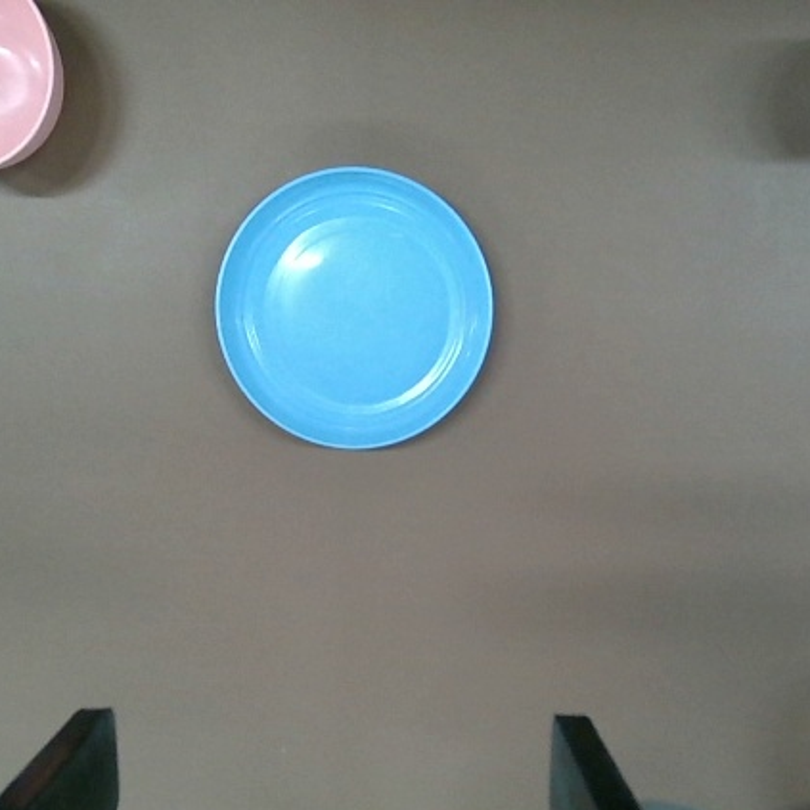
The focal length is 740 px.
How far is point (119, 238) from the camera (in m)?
0.550
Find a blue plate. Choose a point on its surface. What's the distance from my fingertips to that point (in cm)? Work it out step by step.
Where the fingertips would meet: at (340, 732), depth ≈ 16.4 cm
Blue plate: at (357, 305), depth ≈ 54.7 cm
Ahead = object depth − fingertip depth = 54.7 − 16.4 = 38.3 cm
Right of the fingertips ≈ -1.3 cm
Down from the fingertips ≈ -17.6 cm
Total distance = √(ahead² + right² + down²) = √(38.3² + (-1.3)² + (-17.6)²) = 42.2 cm
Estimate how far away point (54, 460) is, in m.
0.585
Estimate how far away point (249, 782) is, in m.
0.632
